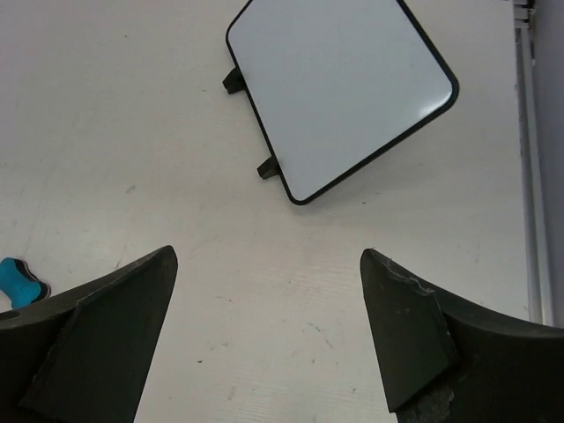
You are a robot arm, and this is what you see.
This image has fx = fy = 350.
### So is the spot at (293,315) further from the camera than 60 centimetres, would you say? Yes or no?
no

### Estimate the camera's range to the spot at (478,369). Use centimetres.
~6.3 centimetres

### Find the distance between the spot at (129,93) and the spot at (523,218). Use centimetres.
~55.8 centimetres

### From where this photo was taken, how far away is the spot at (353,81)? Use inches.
~14.3 inches

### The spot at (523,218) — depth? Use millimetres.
~409 millimetres

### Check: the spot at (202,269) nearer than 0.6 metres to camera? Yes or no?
yes

